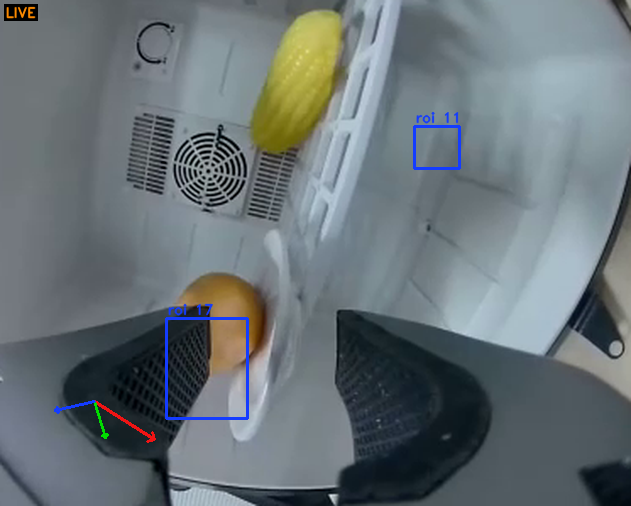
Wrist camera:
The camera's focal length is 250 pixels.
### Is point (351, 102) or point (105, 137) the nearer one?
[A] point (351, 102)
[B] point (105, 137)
A

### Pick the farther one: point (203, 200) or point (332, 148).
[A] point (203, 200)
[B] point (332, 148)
A

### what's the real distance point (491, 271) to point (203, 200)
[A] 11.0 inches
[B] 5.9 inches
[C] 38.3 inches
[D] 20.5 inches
A

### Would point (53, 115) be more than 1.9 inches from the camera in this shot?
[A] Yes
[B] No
A

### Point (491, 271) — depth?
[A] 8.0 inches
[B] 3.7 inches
A

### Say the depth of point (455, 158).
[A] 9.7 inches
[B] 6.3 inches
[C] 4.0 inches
A

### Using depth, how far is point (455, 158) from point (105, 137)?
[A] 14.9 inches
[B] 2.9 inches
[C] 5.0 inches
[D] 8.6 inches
A

